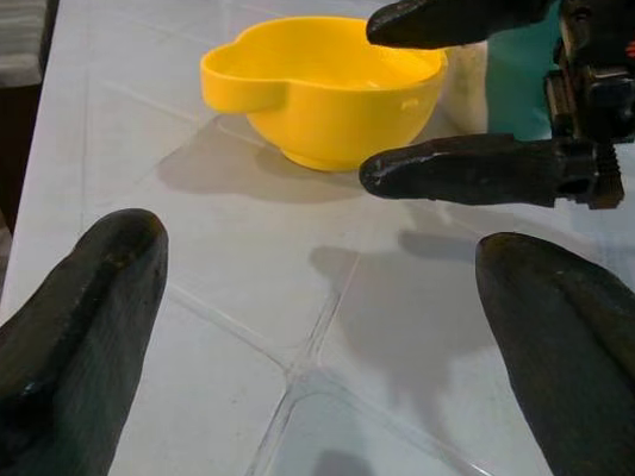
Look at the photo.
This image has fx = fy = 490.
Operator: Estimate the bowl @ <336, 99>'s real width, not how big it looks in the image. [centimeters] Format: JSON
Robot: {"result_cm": 11.1}
